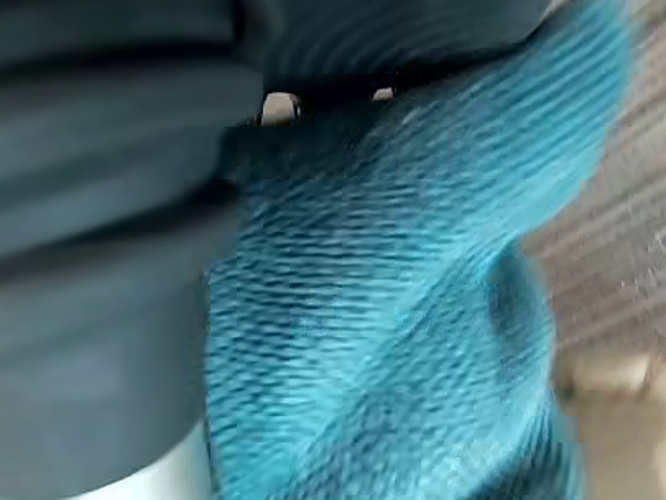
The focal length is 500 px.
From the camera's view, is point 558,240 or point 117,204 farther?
point 558,240

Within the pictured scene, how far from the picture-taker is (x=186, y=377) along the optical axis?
6.0cm

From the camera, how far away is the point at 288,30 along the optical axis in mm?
83

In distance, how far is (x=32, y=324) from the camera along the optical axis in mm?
44

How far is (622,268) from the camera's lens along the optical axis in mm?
521

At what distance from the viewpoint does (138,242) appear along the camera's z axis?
4.8 centimetres

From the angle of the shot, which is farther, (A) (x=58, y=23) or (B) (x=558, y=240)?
(B) (x=558, y=240)

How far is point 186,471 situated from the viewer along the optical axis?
0.211 ft

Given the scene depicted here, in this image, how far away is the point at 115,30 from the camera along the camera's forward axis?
0.04m

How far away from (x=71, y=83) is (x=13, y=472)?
46 mm

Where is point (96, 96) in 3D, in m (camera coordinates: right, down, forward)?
(-0.020, -0.013, 0.042)

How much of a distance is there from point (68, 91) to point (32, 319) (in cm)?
2.1

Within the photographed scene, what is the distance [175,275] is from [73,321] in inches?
0.44

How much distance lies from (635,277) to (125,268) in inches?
22.07

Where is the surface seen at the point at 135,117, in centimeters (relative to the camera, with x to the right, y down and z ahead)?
(-1.8, -1.2, 4.5)

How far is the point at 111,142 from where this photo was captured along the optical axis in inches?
1.72

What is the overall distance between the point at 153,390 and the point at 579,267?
55.8cm

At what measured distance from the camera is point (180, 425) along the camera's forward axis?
2.40 inches

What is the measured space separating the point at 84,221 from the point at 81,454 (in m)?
0.03

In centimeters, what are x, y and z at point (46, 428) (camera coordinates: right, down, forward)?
(-3.2, 2.0, 5.2)

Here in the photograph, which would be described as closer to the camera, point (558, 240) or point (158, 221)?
point (158, 221)
